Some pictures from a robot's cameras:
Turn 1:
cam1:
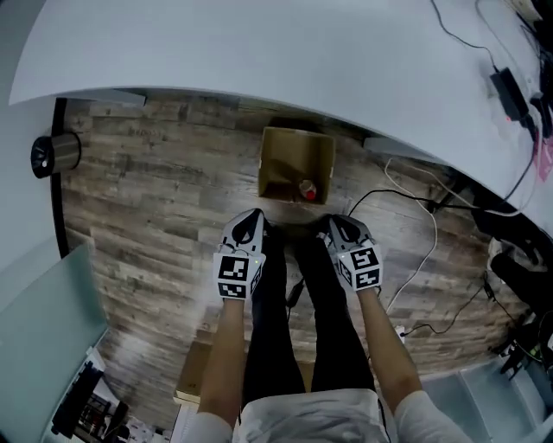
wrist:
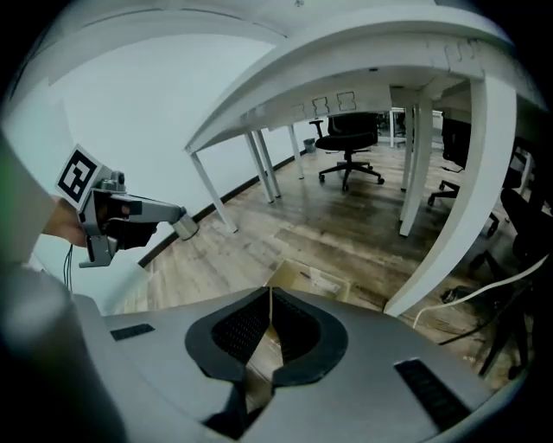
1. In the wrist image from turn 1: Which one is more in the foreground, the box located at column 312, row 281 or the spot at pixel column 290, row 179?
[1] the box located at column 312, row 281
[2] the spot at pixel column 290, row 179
[1] the box located at column 312, row 281
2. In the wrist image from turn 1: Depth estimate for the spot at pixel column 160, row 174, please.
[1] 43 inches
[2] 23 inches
[1] 43 inches
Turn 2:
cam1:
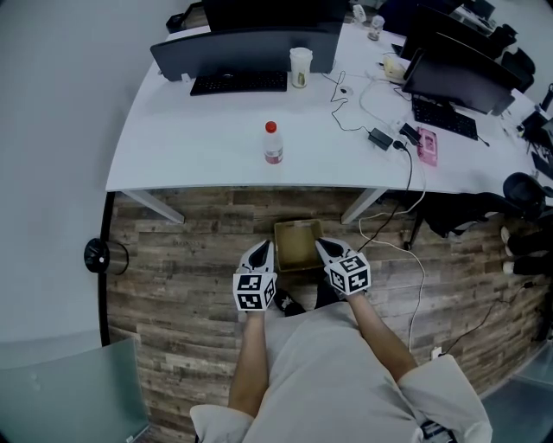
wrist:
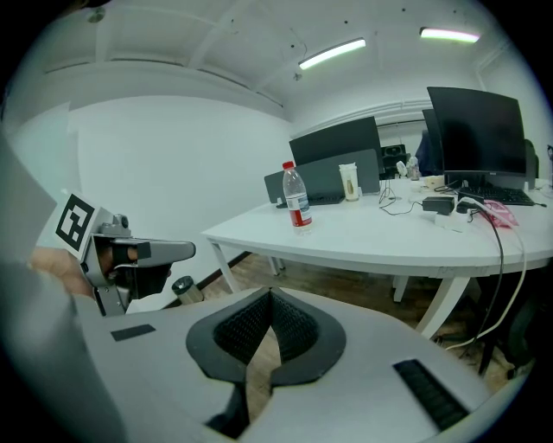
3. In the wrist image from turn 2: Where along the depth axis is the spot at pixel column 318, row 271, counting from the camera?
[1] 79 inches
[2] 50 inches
[2] 50 inches
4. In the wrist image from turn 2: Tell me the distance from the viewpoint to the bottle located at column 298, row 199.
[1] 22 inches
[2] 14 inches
[2] 14 inches
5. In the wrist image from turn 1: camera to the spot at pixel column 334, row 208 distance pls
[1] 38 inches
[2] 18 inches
[1] 38 inches
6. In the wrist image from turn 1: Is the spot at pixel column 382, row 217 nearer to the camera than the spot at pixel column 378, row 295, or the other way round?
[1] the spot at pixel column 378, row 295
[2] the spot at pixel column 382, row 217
[1] the spot at pixel column 378, row 295
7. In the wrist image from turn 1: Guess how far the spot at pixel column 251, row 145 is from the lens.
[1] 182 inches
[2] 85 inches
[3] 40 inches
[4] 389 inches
[3] 40 inches
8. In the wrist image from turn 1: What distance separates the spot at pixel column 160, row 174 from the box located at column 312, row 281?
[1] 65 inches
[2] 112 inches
[1] 65 inches
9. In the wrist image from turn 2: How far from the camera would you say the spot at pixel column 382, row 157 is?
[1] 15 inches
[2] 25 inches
[2] 25 inches
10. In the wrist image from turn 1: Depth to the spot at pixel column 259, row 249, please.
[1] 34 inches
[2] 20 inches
[1] 34 inches
